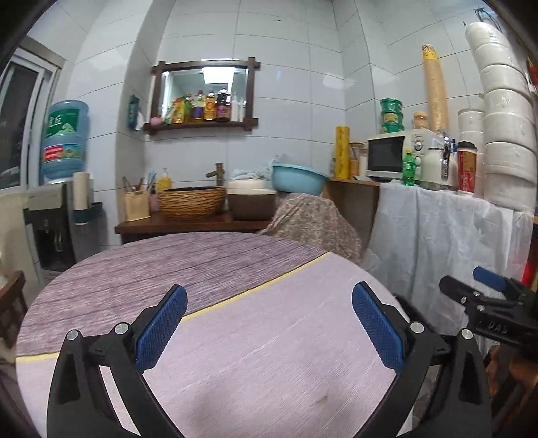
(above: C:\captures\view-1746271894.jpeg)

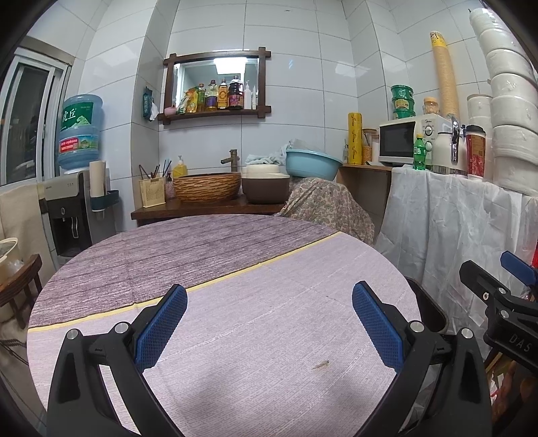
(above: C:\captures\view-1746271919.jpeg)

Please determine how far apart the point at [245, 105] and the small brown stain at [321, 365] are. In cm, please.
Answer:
133.9 cm.
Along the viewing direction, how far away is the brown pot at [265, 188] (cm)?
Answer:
92.1 cm.
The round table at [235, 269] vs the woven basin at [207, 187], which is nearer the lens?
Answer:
The round table.
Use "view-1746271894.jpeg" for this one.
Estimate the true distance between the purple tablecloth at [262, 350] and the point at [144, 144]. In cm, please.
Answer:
140.5 cm.
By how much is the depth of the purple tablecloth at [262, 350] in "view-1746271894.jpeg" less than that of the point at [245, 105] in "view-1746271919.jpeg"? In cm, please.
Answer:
91.2 cm.
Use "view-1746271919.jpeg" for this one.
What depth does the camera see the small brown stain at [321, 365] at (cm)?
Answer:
17.4 cm.
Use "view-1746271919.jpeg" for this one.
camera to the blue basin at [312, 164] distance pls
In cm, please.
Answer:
101.4 cm.
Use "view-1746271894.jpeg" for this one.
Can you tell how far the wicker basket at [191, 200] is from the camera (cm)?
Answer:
89.6 cm.
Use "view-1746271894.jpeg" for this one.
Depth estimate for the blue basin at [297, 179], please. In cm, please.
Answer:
102.4 cm.
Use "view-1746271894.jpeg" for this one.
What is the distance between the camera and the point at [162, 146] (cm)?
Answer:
116.2 cm.
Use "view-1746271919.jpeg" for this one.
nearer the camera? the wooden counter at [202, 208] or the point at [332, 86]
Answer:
The wooden counter at [202, 208].
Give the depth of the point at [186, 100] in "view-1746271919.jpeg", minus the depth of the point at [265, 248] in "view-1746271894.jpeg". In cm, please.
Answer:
48.6 cm.
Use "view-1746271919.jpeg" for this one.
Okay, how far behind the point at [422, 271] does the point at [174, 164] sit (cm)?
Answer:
64.2 cm.
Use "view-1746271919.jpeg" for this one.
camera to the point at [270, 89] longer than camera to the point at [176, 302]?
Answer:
Yes.
